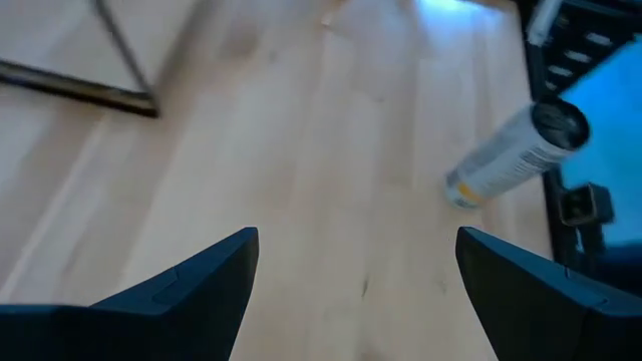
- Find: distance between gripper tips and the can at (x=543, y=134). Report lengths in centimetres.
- Roughly 23.3 centimeters
